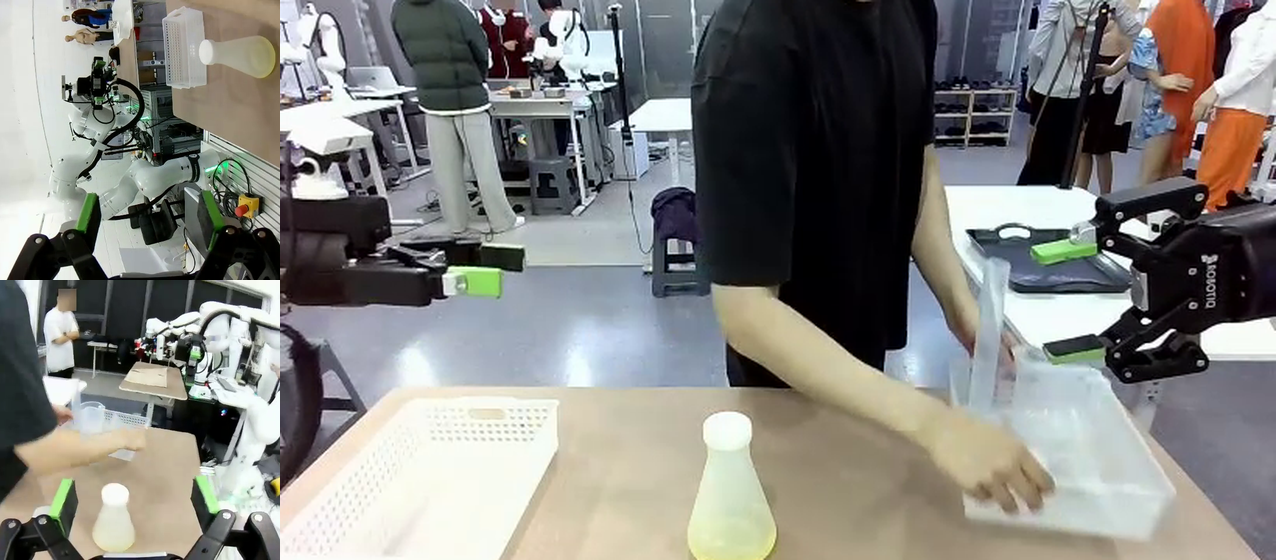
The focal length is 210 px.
Operator: Could you check which is nearer to the camera, the spot at pixel 214,476 or the flask at 113,524?
1) the spot at pixel 214,476
2) the flask at 113,524
Robot: 2)
Operator: State how much farther from the camera the spot at pixel 173,313 is than the spot at pixel 107,507.
1) 12.4 ft
2) 6.9 ft
Robot: 1)
Operator: What is the distance between the camera and the spot at pixel 104,310?
1) 7.5 ft
2) 14.4 ft
Robot: 2)
Operator: Estimate depth: the spot at pixel 121,311.
1) 40.5 ft
2) 14.2 ft
3) 24.0 ft
4) 8.4 ft
Robot: 2)
Operator: Where along the depth axis is the spot at pixel 11,496, counting from the camera?
1) 1.7 ft
2) 1.0 ft
3) 0.6 ft
Robot: 1)
Operator: depth of the spot at pixel 78,315
1) 21.6 ft
2) 10.1 ft
3) 14.8 ft
4) 6.9 ft
Robot: 3)
